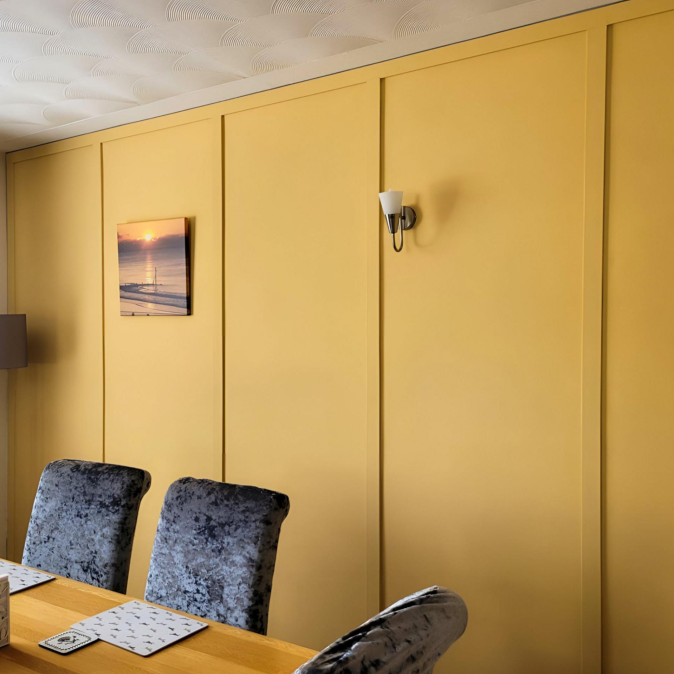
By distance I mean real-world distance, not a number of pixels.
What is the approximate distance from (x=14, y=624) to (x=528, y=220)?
2.00 m

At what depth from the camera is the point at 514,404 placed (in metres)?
2.29

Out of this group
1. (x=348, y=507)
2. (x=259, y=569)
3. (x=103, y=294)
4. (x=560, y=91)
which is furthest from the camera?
(x=103, y=294)

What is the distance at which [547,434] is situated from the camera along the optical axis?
2.23 metres

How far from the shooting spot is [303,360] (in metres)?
2.79

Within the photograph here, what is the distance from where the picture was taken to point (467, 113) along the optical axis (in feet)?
7.80

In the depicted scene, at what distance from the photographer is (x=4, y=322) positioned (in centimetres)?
340

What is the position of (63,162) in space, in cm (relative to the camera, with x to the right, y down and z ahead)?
(-160, -102, 369)

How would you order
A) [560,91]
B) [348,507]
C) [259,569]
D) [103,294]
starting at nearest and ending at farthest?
[259,569] < [560,91] < [348,507] < [103,294]

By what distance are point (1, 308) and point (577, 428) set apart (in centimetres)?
342

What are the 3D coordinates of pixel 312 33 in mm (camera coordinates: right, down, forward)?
(-89, -1119, 2322)

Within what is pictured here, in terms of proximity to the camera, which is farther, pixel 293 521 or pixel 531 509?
pixel 293 521

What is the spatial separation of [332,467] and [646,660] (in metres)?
1.32

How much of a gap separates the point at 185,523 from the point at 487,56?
1955mm

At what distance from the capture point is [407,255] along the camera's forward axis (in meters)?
2.51

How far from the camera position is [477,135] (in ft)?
7.73

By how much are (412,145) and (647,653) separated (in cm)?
199

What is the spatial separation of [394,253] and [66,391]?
2215 millimetres

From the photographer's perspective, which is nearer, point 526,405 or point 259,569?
point 259,569

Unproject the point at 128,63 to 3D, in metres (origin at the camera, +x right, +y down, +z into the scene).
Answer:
(-0.86, -1.12, 2.59)

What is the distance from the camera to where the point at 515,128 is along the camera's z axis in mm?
2280

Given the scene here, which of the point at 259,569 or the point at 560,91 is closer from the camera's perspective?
the point at 259,569

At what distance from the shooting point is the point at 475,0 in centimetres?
207
